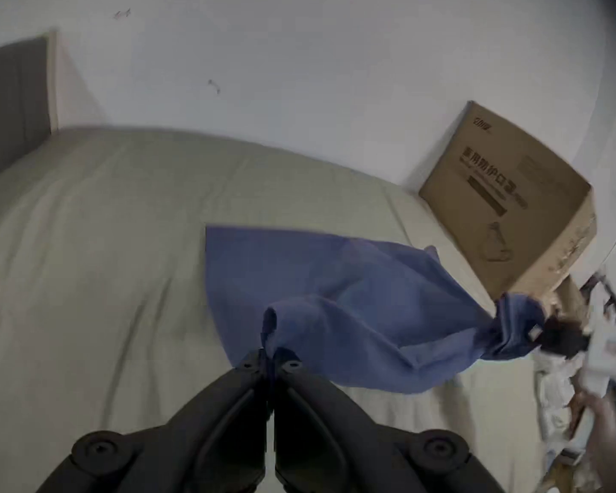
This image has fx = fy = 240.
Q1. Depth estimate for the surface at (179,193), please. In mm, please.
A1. It's about 414 millimetres away.

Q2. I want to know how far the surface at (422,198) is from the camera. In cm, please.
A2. Estimated at 101.8 centimetres.

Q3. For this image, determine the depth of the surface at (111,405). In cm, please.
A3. 14.5 centimetres or so.

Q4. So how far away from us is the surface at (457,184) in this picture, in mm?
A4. Close to 860 millimetres.

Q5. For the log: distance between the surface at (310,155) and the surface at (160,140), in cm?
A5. Somewhere around 51.2 centimetres.

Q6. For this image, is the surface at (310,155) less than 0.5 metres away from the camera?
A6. No.

